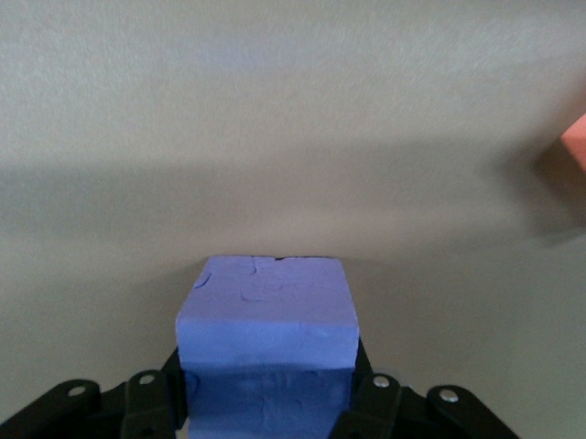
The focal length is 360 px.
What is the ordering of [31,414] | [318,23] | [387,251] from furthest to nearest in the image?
[387,251] → [318,23] → [31,414]

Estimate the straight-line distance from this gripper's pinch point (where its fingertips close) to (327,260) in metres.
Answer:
0.052

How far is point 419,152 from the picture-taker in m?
0.157

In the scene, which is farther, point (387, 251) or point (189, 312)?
point (387, 251)

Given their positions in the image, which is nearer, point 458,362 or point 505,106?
point 505,106

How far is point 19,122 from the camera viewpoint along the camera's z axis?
0.141 m

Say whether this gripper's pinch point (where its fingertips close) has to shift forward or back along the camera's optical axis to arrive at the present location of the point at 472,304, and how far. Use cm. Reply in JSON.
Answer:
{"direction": "forward", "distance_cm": 1.9}

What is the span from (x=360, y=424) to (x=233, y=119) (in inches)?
4.65

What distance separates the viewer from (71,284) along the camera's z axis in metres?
0.163

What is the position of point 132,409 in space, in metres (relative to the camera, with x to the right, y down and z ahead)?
(-0.044, 0.050, 0.094)

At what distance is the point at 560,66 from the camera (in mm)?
151

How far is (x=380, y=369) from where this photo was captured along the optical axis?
7.45 inches

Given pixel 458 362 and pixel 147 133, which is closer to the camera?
pixel 147 133

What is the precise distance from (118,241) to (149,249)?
0.045 ft

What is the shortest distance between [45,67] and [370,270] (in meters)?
0.161

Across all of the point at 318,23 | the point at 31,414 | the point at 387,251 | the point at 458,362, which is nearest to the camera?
the point at 31,414

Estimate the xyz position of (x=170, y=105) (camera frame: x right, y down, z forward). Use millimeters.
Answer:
(-51, -48, 143)

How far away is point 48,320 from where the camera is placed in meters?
0.167

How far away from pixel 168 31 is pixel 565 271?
0.218m

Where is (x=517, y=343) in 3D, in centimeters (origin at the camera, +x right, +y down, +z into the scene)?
(12.2, 6.6, 19.3)

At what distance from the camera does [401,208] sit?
0.540ft

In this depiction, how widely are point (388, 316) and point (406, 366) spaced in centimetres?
3.4

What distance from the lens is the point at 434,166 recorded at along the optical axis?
0.160m

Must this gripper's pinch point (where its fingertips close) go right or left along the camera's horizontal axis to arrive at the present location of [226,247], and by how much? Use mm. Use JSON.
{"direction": "left", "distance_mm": 21}

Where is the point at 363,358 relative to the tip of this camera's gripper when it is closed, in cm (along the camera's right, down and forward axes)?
(3.6, -1.1, -3.1)

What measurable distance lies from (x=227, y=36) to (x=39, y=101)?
0.258 ft

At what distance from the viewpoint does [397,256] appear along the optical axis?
0.563 ft
